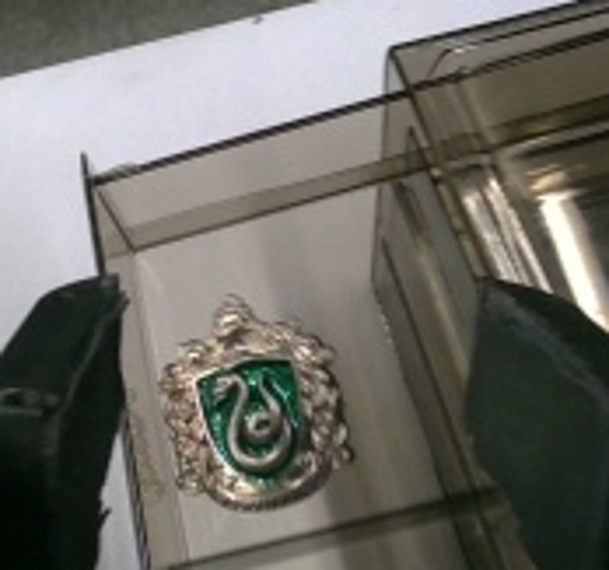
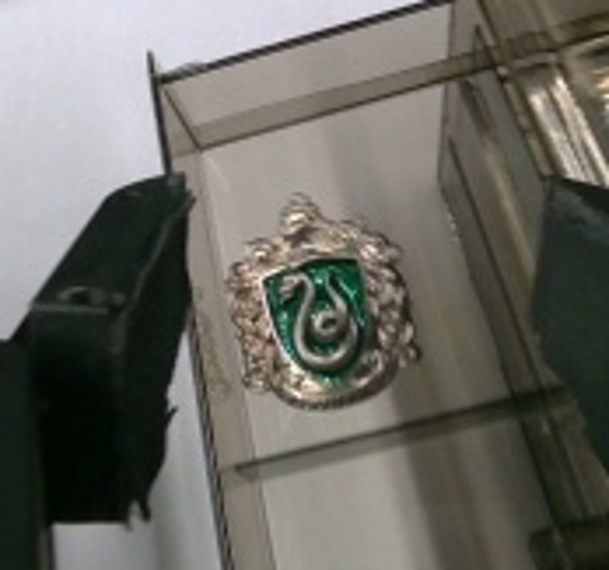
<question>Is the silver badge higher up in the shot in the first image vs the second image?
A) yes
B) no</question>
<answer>B) no</answer>
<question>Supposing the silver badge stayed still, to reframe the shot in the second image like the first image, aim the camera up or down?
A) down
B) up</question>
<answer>B) up</answer>
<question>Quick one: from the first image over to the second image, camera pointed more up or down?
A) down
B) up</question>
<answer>A) down</answer>
